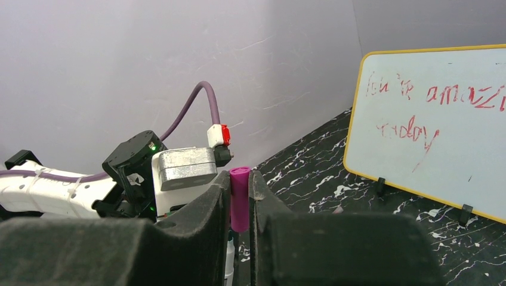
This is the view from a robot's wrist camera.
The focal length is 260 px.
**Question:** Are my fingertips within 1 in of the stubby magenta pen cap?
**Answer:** yes

